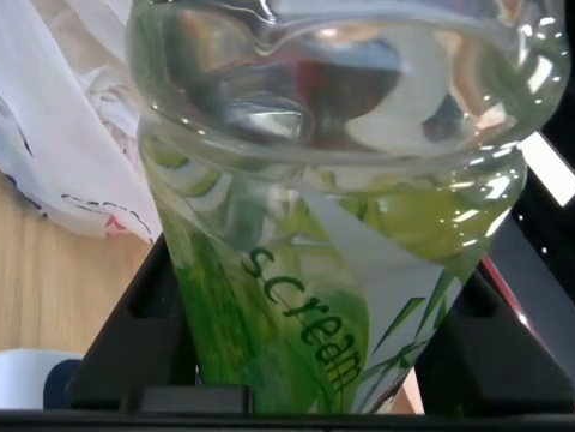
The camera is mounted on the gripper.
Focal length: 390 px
Quick one: depth of the point at [141, 330]? Measure in inches.
Answer:
Roughly 2.9 inches
In this picture, how far from the camera is the point at [70, 232]? Measure in inches.
Answer:
Roughly 9.7 inches
How far does the point at [72, 106] lie from the point of view of this shot? Measure in inches.
Answer:
Roughly 8.3 inches
Which of the point at [88, 401] and the point at [50, 229] is at the greater distance from the camera?
Answer:
The point at [50, 229]
